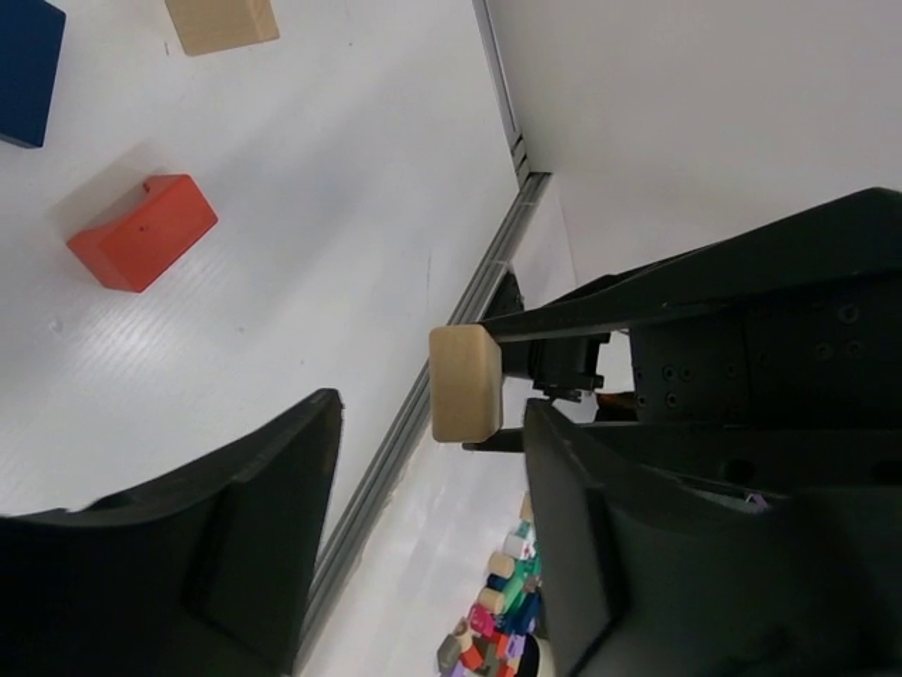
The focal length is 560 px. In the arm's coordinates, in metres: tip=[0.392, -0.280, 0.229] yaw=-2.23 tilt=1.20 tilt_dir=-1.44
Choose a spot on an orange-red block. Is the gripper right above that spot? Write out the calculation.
Orange-red block: pixel (130, 250)
Spot straight below the gripper: (428, 405)
Offset right in the picture ≈ 0.030 m (as if seen from straight overhead; perspective puts the point's pixel left of the landing spot)
Offset up in the picture ≈ 0.041 m
Picture right, in the arm's axes = (cos(yaw), sin(yaw)) = (cos(-2.23), sin(-2.23)) = (-0.612, -0.790)
Picture up, in the arm's axes = (-sin(yaw), cos(yaw)) = (0.790, -0.612)
Move = offset right * picture right + offset up * picture up = 0.030 * (-0.612, -0.790) + 0.041 * (0.790, -0.612) = (0.014, -0.049) m
Goal = tip + move = (0.392, -0.280) + (0.014, -0.049) = (0.406, -0.329) m
Length of the move = sqrt(0.014^2 + (-0.049)^2) = 0.051 m
Lined up (within 0.02 m)? 0.051 >= 0.02, so no
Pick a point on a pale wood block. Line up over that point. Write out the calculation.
Pale wood block: pixel (465, 356)
Spot straight below the gripper: (428, 405)
Offset right in the picture ≈ 0.003 m
Offset up in the picture ≈ 0.015 m
Picture right, in the arm's axes = (cos(yaw), sin(yaw)) = (cos(-2.23), sin(-2.23)) = (-0.612, -0.790)
Picture up, in the arm's axes = (-sin(yaw), cos(yaw)) = (0.790, -0.612)
Move = offset right * picture right + offset up * picture up = 0.003 * (-0.612, -0.790) + 0.015 * (0.790, -0.612) = (0.010, -0.012) m
Goal = tip + move = (0.392, -0.280) + (0.010, -0.012) = (0.402, -0.292) m
Length of the move = sqrt(0.010^2 + (-0.012)^2) = 0.016 m
Lined up before the move (within 0.02 m)? 0.016 < 0.02, so yes
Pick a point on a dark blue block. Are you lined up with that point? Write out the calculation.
Dark blue block: pixel (33, 24)
Spot straight below the gripper: (428, 405)
Offset right in the picture ≈ 0.004 m
Offset up in the picture ≈ 0.132 m
Picture right, in the arm's axes = (cos(yaw), sin(yaw)) = (cos(-2.23), sin(-2.23)) = (-0.612, -0.790)
Picture up, in the arm's axes = (-sin(yaw), cos(yaw)) = (0.790, -0.612)
Move = offset right * picture right + offset up * picture up = 0.004 * (-0.612, -0.790) + 0.132 * (0.790, -0.612) = (0.102, -0.084) m
Goal = tip + move = (0.392, -0.280) + (0.102, -0.084) = (0.494, -0.364) m
Length of the move = sqrt(0.102^2 + (-0.084)^2) = 0.132 m
Lined up (within 0.02 m)? 0.132 >= 0.02, so no
